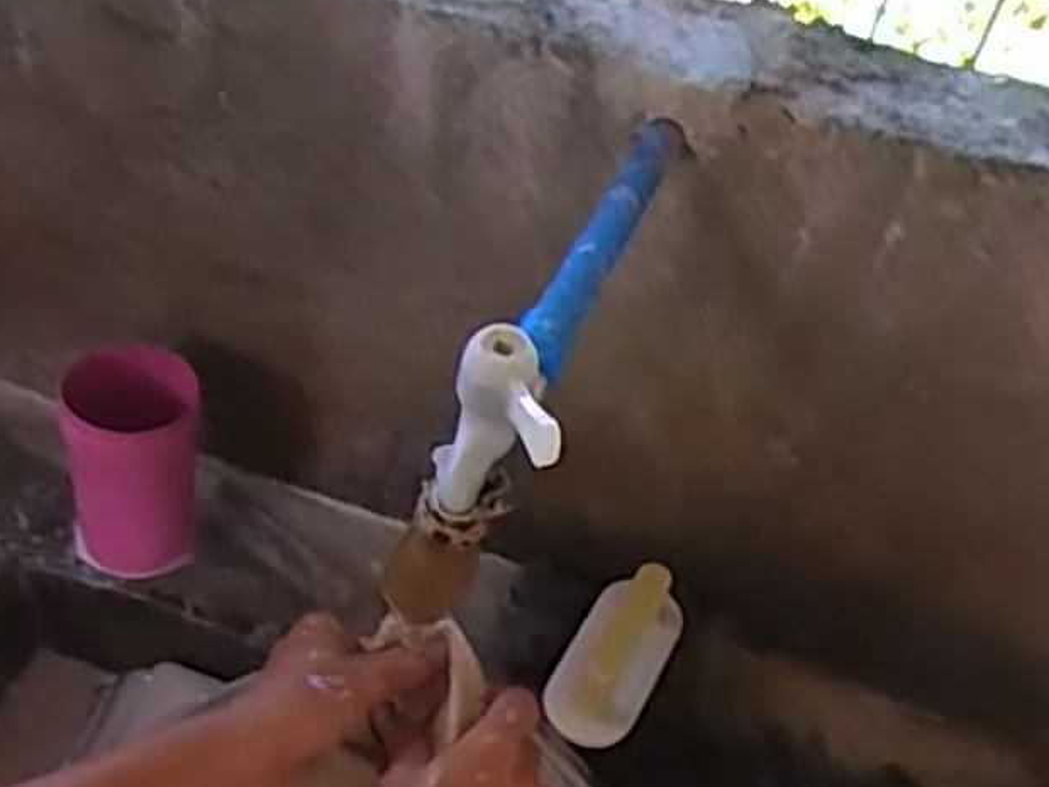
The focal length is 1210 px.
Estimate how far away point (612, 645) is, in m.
0.74
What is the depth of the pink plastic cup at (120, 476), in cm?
80.7
